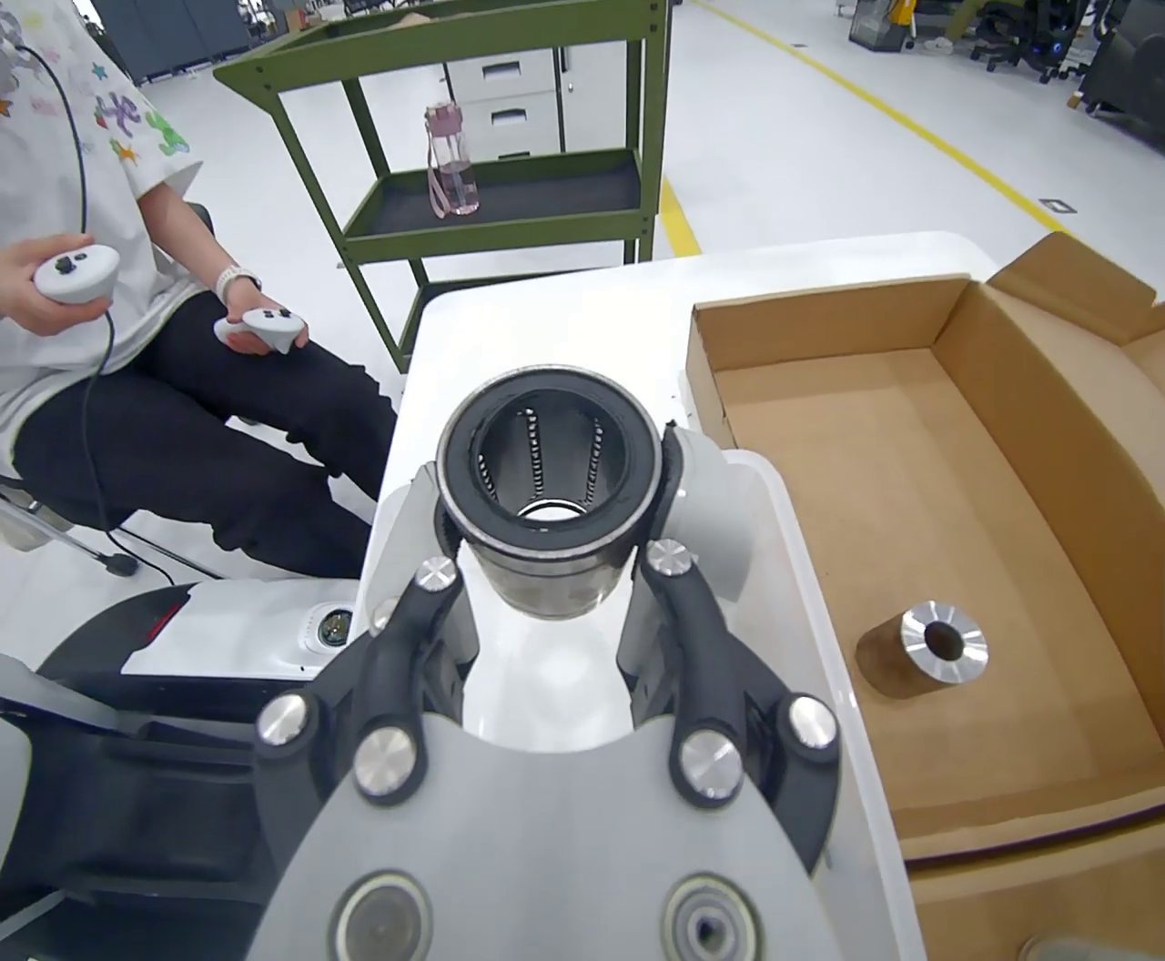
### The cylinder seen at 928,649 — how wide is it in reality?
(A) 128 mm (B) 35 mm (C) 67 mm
(B) 35 mm

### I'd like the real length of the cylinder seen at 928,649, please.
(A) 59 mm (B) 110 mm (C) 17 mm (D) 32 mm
(A) 59 mm

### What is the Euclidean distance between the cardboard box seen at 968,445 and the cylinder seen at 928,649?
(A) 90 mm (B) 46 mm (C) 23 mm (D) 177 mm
(D) 177 mm

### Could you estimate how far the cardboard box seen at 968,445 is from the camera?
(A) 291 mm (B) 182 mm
(A) 291 mm

